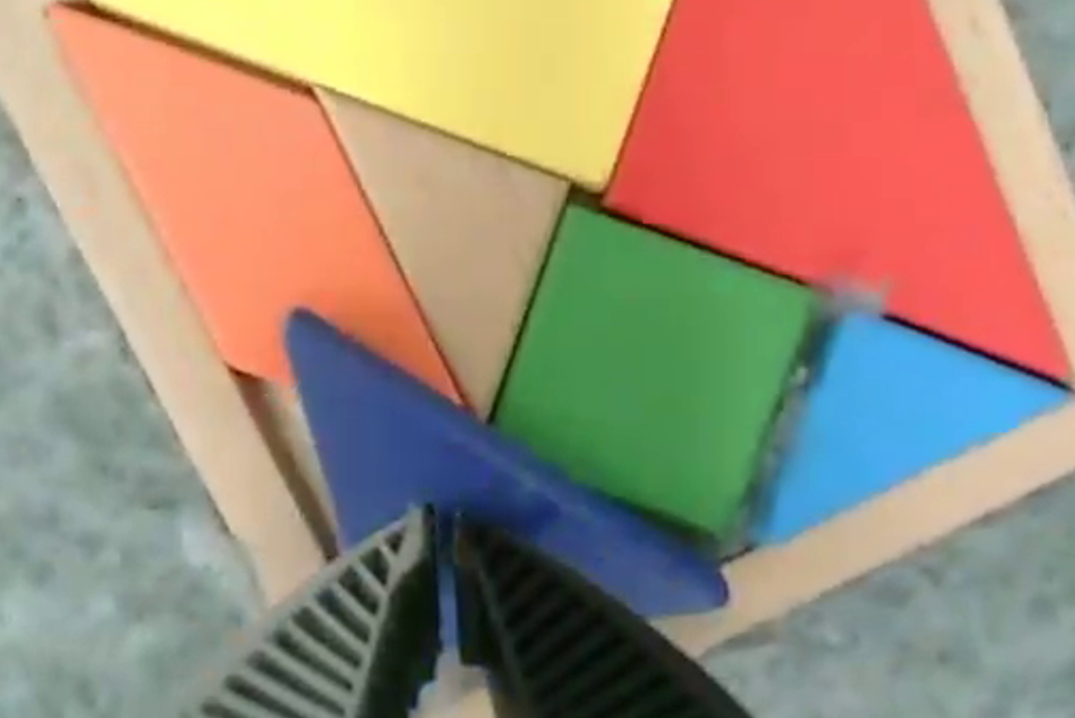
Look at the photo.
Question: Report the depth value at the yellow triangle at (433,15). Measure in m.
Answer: 0.121 m.

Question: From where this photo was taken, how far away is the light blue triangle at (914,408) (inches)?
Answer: 5.1 in.

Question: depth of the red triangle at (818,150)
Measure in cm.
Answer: 12.5 cm.

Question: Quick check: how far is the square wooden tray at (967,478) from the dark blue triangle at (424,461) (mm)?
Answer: 74 mm.

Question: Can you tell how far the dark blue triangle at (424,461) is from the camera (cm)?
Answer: 12.2 cm.

